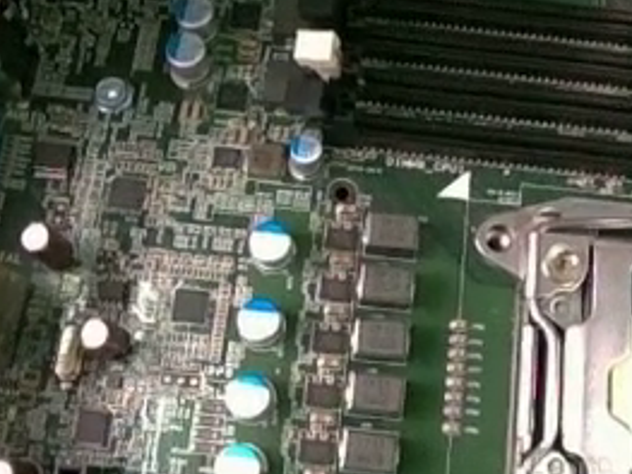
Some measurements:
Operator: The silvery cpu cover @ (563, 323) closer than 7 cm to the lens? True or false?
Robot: False
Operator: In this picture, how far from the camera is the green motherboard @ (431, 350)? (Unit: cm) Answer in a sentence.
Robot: It's roughly 18.7 cm from the lens.
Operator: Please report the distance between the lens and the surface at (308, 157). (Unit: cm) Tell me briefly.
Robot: Maybe 18.8 cm.
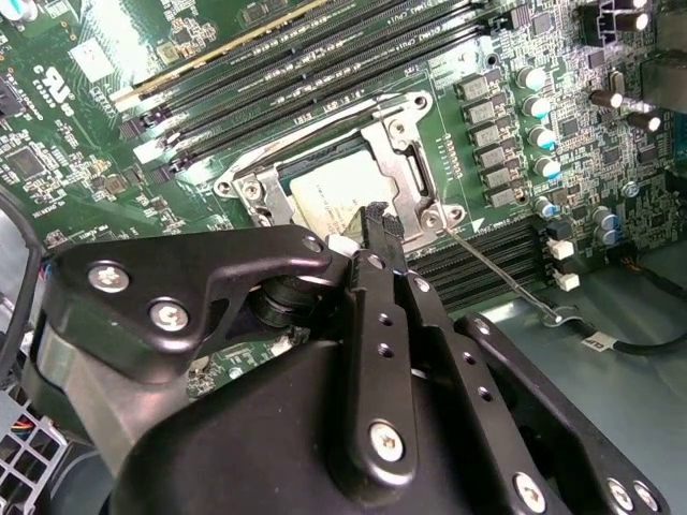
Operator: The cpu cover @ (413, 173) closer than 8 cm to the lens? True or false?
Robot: False
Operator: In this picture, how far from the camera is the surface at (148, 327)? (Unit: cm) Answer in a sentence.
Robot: It's roughly 6.9 cm from the lens.
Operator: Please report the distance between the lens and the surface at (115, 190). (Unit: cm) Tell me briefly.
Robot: Maybe 18.9 cm.
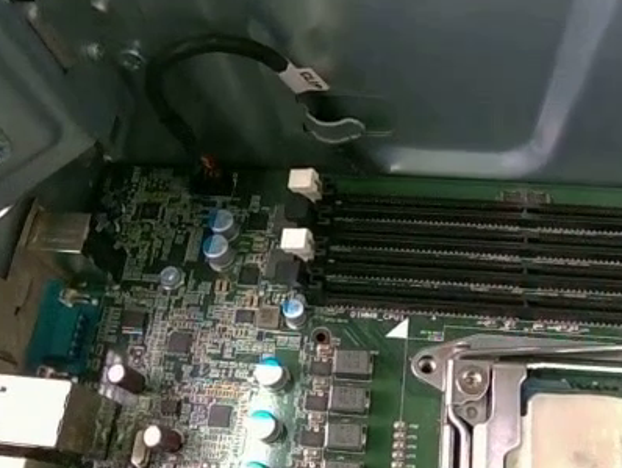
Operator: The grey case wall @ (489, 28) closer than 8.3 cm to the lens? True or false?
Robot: False
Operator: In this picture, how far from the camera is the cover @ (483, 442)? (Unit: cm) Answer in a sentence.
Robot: It's roughly 15.9 cm from the lens.
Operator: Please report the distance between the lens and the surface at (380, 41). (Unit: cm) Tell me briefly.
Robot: Maybe 16.0 cm.
